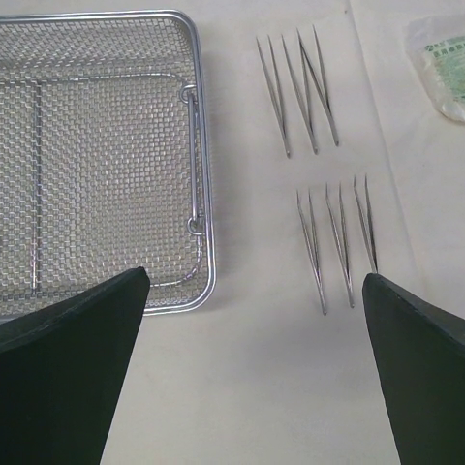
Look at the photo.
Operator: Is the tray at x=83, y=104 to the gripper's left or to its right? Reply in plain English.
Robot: From the hand's current position, the tray at x=83, y=104 is to the left.
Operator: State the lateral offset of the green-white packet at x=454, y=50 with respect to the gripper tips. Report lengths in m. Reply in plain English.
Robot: To line the gripper up with the green-white packet at x=454, y=50, it needs to move 0.190 meters right.
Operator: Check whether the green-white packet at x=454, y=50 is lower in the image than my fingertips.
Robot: No.
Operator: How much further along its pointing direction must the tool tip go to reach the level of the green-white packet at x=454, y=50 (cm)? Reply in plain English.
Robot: In the pointing direction, the distance still to close between the jaws and the green-white packet at x=454, y=50 is 30.6 centimeters.
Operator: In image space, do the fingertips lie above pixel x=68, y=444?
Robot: Yes.
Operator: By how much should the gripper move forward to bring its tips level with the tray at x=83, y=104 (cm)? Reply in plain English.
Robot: Moving straight along its axis, the tool tip reaches the level of the tray at x=83, y=104 after 25.1 centimeters.
